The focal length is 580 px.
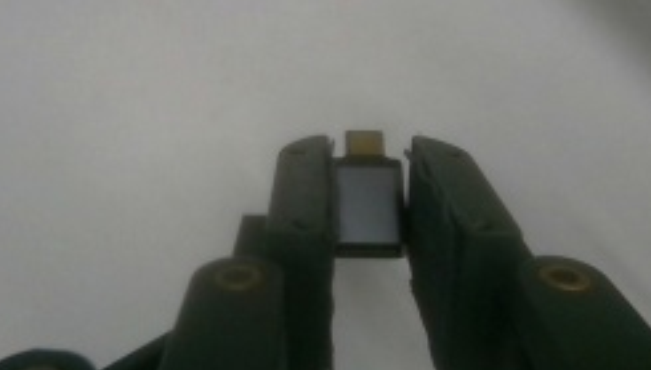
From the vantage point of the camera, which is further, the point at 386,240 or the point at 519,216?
the point at 519,216

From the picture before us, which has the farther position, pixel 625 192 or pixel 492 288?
pixel 625 192

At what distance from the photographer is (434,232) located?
0.271 feet

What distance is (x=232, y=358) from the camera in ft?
0.189

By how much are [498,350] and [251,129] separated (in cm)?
9.0

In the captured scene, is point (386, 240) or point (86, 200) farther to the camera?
point (86, 200)

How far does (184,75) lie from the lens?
150 mm

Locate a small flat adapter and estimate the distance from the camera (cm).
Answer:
(368, 206), 9.3 cm

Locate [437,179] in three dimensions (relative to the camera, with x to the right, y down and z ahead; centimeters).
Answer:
(1.6, -0.1, 8.6)

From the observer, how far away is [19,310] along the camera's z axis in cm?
13.8

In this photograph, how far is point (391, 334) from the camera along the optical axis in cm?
13.9

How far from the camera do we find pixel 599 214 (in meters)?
0.146

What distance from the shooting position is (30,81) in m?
0.148

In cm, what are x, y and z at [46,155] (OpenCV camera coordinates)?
(-7.1, -0.7, 14.5)

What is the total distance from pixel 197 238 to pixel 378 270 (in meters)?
0.045

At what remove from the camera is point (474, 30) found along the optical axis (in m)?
0.155

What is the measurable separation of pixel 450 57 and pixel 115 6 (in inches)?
3.61

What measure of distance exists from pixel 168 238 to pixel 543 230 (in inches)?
3.64
